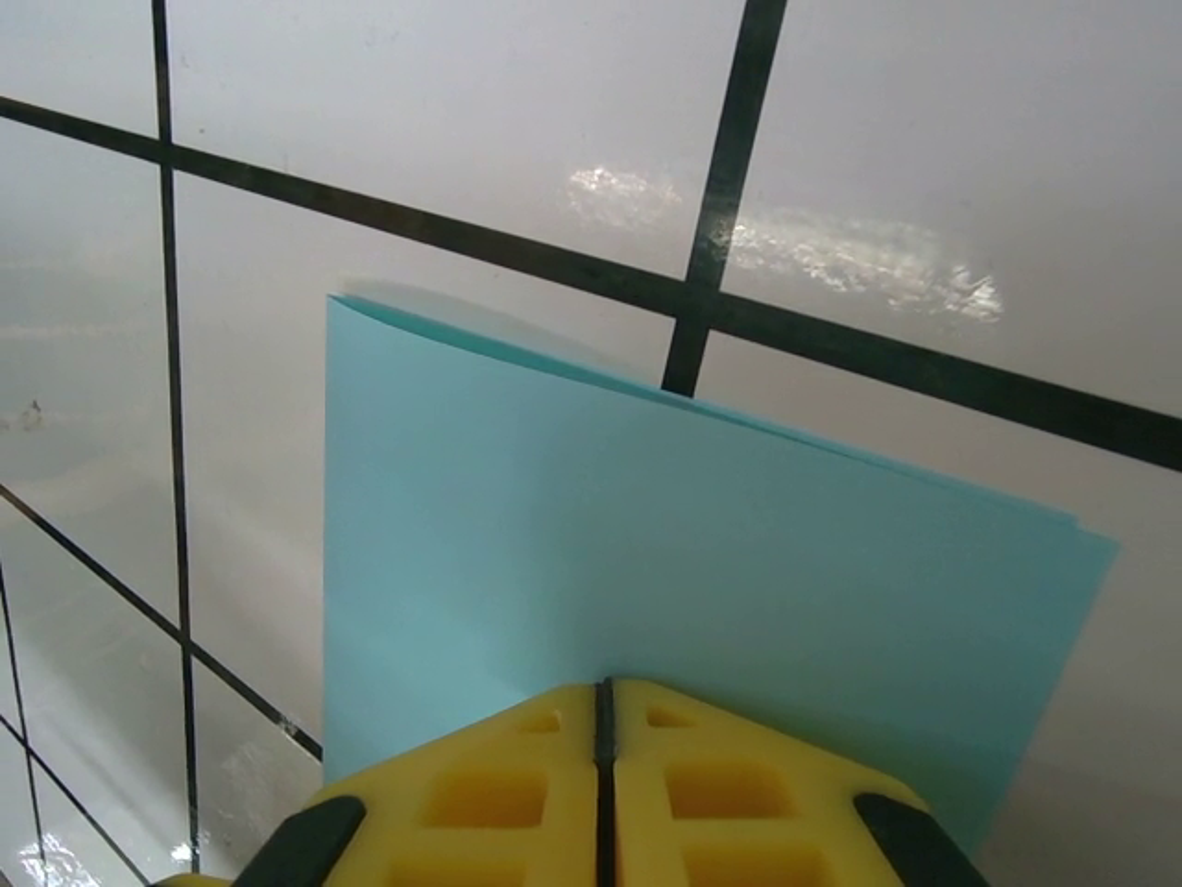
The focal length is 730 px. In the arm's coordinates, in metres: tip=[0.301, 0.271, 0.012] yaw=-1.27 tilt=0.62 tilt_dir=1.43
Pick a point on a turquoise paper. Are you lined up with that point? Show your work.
Turquoise paper: at (543, 522)
Where the gripper would land, going straight down: (614, 714)
Offset right in the picture ≈ -0.009 m
Offset up in the picture ≈ 0.026 m
Picture right, in the arm's axes = (cos(yaw), sin(yaw)) = (cos(-1.27), sin(-1.27)) = (0.296, -0.955)
Picture up, in the arm's axes = (-sin(yaw), cos(yaw)) = (0.955, 0.296)
Move = offset right × picture right + offset up × picture up = -0.009 × (0.296, -0.955) + 0.026 × (0.955, 0.296) = (0.022, 0.016) m
New position = tip + move = (0.301, 0.271) + (0.022, 0.016) = (0.323, 0.287) m
Length of the move = √(0.022² + 0.016²) = 0.027 m
Lined up (within 0.02 m)? 0.027 ≥ 0.02, so no
